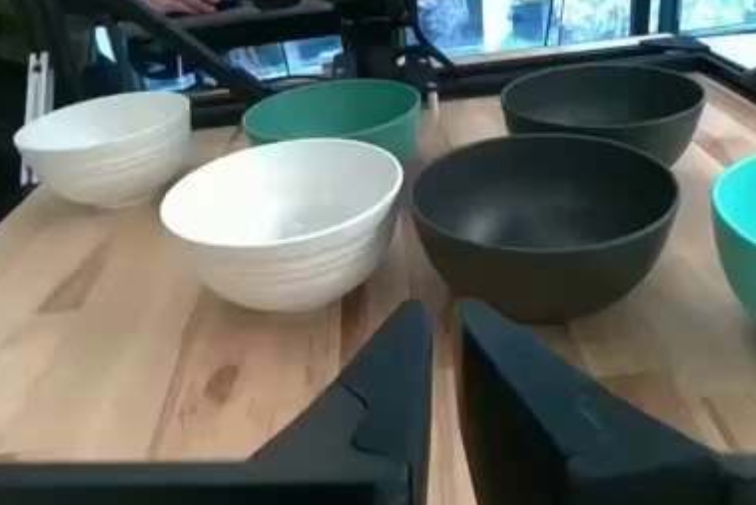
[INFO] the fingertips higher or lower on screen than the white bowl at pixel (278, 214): Lower.
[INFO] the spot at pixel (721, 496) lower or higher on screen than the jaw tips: Lower.
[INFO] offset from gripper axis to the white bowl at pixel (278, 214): 89 millimeters to the left and 112 millimeters down.
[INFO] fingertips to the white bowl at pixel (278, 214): 380 millimeters.
